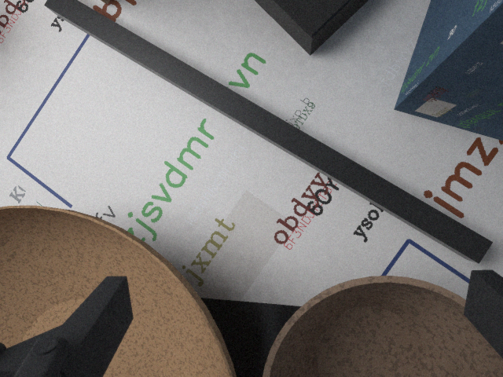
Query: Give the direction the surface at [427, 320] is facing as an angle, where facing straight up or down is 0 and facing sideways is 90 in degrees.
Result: 59°
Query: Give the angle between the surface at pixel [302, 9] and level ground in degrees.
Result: 0°
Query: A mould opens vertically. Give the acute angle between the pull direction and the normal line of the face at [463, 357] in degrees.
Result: 61°
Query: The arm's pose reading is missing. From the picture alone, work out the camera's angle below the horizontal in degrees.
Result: 82°
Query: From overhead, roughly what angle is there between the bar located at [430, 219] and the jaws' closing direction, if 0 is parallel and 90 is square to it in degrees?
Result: 33°
